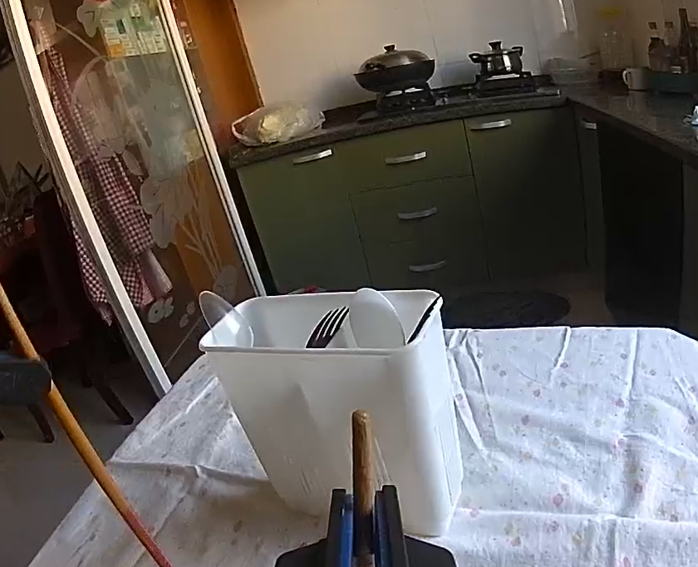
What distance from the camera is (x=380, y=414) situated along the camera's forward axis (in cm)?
26.8

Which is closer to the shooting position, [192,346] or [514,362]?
[514,362]

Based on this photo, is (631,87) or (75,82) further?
(631,87)

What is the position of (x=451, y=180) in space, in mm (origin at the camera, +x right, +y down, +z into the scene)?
(371, -386, 1841)

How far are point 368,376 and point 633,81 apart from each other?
1.900 metres

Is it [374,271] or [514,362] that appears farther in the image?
[374,271]

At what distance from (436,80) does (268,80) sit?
2.521 feet

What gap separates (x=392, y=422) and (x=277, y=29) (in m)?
2.331

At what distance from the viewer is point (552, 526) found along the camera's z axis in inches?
11.26

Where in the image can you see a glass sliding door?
(94, 169)

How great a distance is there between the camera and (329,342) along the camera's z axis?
1.068 ft

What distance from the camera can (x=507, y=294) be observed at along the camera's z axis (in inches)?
79.39

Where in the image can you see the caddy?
(351, 410)

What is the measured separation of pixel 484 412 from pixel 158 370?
42.54 inches

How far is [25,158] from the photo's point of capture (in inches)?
101.83

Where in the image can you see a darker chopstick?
(361, 493)

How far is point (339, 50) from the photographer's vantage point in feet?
7.193

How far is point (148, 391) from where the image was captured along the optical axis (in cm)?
206.7

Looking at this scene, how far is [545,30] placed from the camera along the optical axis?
199.7cm

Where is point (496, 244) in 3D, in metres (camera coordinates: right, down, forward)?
(0.565, -0.162, 1.931)
